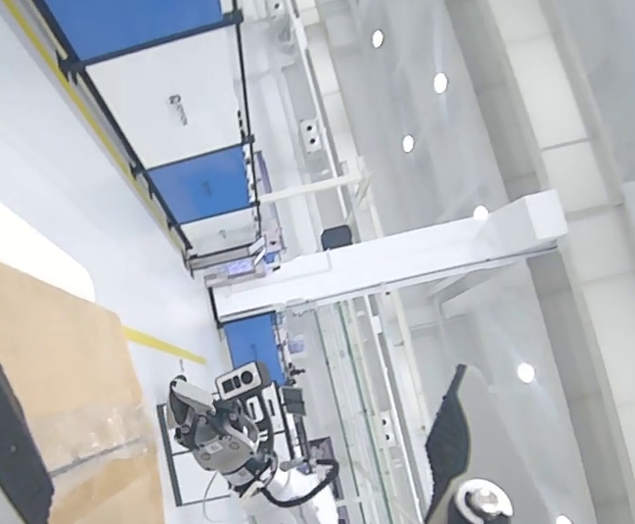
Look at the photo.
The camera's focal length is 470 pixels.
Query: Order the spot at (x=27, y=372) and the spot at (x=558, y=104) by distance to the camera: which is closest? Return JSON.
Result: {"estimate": "spot at (x=27, y=372)"}
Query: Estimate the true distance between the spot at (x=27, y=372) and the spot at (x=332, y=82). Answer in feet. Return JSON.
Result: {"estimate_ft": 25}
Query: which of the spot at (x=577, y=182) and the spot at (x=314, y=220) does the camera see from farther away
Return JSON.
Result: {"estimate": "spot at (x=314, y=220)"}
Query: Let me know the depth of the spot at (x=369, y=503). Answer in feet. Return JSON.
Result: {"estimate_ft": 23}
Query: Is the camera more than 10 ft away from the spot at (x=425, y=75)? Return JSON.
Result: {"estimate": true}
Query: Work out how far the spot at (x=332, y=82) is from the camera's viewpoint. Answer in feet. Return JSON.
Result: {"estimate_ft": 24}
